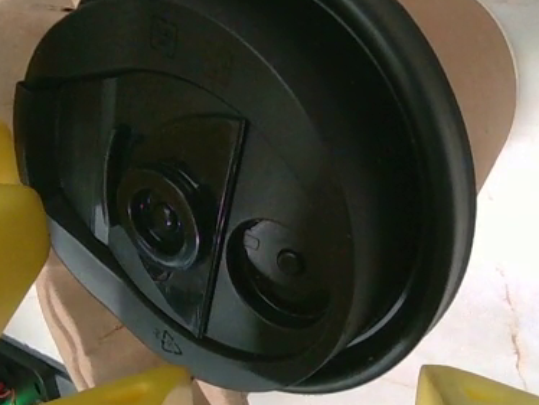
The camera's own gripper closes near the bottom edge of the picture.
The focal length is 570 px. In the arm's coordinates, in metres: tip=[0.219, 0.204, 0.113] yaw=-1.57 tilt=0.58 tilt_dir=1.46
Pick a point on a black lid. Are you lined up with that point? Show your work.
Black lid: pixel (239, 133)
Going straight down, the gripper lands at: (319, 378)
Offset right in the picture ≈ -0.010 m
Offset up in the picture ≈ 0.044 m
Picture right, in the arm's axes = (cos(yaw), sin(yaw)) = (cos(-1.57), sin(-1.57)) = (0.001, -1.000)
Picture up, in the arm's axes = (-sin(yaw), cos(yaw)) = (1.000, 0.001)
Move = offset right × picture right + offset up × picture up = -0.010 × (0.001, -1.000) + 0.044 × (1.000, 0.001) = (0.044, 0.010) m
Target = tip + move = (0.219, 0.204) + (0.044, 0.010) = (0.263, 0.214) m
Length of the move = √(0.044² + 0.010²) = 0.045 m
Lined up (within 0.02 m)? 0.045 ≥ 0.02, so no
